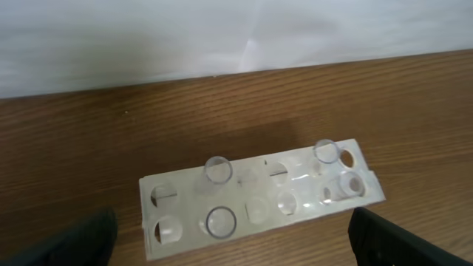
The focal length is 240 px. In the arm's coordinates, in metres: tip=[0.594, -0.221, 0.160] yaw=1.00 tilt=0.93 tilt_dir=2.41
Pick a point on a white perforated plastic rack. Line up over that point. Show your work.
White perforated plastic rack: at (214, 203)
Spot straight below the gripper: (215, 231)
Error right in the image ≈ -0.002 m
Error up in the image ≈ 0.018 m
Image right, in the arm's axes = (cos(yaw), sin(yaw)) = (cos(1.00), sin(1.00)) = (0.540, 0.841)
Image up, in the arm's axes = (-sin(yaw), cos(yaw)) = (-0.841, 0.540)
Move = error right × image right + error up × image up = -0.002 × (0.540, 0.841) + 0.018 × (-0.841, 0.540) = (-0.016, 0.008) m
New position = tip + move = (0.594, -0.221) + (-0.016, 0.008) = (0.578, -0.213) m
Length of the move = √((-0.016)² + 0.008²) = 0.018 m
Lined up before moving (within 0.02 m)? 0.018 < 0.02, so yes
